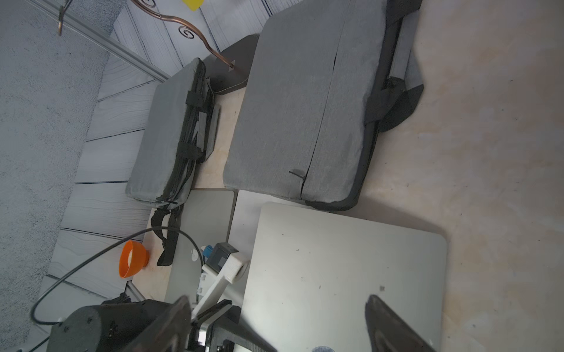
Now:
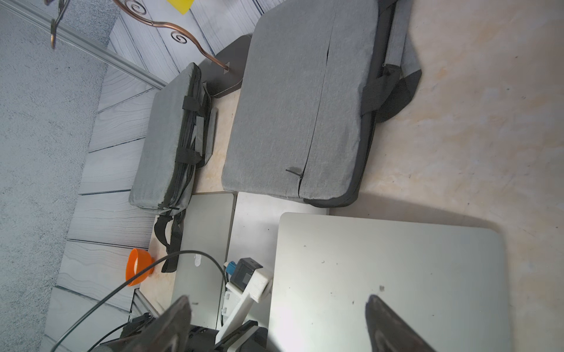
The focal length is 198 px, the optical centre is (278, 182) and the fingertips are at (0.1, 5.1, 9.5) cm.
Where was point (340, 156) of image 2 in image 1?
[343, 161]
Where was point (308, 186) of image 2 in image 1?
[310, 189]
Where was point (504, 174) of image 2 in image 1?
[494, 189]
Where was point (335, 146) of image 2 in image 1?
[338, 151]
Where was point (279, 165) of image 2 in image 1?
[282, 167]
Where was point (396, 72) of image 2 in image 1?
[399, 85]
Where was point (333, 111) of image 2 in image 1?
[338, 118]
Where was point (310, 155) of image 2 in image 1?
[313, 159]
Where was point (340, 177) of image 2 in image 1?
[342, 182]
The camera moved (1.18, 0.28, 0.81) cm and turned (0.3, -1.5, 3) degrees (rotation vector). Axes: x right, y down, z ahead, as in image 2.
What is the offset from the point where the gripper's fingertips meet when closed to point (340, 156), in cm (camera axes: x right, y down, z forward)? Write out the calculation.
In image 1: (343, 161)
Lens distortion: small
With the camera's turn undone = (343, 161) rotated by (-0.3, 1.5, -3) degrees = (348, 158)
Shift in x = 348 - 340 = 8 px, too small to triangulate
Depth by eye: about 24.0 cm
Right of the camera: about 7.5 cm
Down from the camera: about -3.0 cm
From the fingertips = (right, down, depth) - fingertips = (7.5, -3.0, 24.0) - (0.1, 5.1, 9.5) = (7.4, -8.1, 14.5) cm
Is that point where the fingertips would close? no
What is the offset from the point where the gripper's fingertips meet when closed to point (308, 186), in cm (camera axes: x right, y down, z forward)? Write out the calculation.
In image 1: (310, 189)
Lens distortion: small
With the camera's turn undone = (310, 189) rotated by (-0.3, 1.5, -3) degrees = (316, 188)
Shift in x = 316 - 308 = 8 px, too small to triangulate
Depth by eye: about 25.9 cm
Right of the camera = (x - centre x) * depth / focal length = (308 - 278) * 25.9 / 198 = 3.9 cm
Down from the camera = (y - centre y) * depth / focal length = (186 - 182) * 25.9 / 198 = 0.5 cm
From the fingertips = (right, down, depth) - fingertips = (3.9, 0.5, 25.9) - (0.1, 5.1, 9.5) = (3.8, -4.6, 16.4) cm
Is that point where the fingertips would close? no
